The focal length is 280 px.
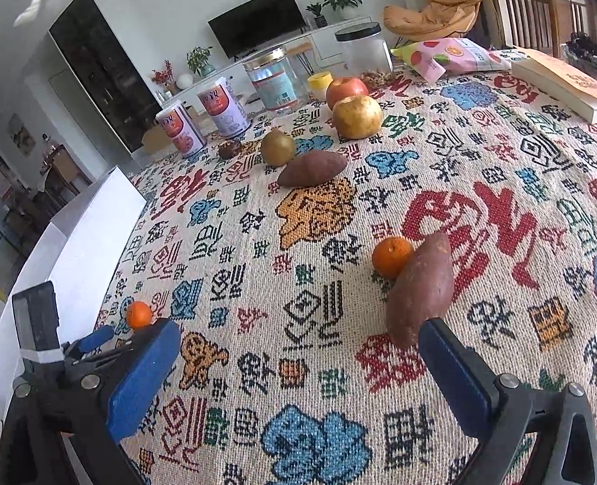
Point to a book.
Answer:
[569,83]

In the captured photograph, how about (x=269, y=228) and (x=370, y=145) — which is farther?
(x=370, y=145)

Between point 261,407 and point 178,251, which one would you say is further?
point 178,251

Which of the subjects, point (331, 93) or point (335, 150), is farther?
point (331, 93)

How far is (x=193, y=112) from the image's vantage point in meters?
2.582

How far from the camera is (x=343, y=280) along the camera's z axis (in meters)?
0.222

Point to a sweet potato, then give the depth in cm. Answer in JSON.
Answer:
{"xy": [422, 290], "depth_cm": 15.2}

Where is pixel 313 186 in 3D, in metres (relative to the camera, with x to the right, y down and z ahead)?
(0.017, -0.063, 0.316)

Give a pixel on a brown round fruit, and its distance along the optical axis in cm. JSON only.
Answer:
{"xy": [278, 147], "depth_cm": 34.8}

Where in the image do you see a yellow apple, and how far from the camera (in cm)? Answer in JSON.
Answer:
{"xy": [357, 116], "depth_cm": 31.2}

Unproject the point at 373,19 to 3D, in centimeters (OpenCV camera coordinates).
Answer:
(71.1, -209.1, 198.0)

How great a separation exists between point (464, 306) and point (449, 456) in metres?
0.100

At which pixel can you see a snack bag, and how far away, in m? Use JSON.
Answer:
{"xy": [453, 55], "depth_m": 0.345}

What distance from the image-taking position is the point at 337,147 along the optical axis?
352mm

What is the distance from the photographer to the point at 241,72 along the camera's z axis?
93.77 inches

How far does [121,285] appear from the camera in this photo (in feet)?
1.156

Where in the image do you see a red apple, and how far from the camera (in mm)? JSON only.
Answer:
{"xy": [346, 89], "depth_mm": 364}

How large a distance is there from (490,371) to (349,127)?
31.8cm

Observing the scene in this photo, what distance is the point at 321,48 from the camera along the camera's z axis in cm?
219.4

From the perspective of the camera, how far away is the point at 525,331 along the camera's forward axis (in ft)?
0.441

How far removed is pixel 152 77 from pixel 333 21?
1975mm

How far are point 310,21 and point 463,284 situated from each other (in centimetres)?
287.3

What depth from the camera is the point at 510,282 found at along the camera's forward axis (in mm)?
159
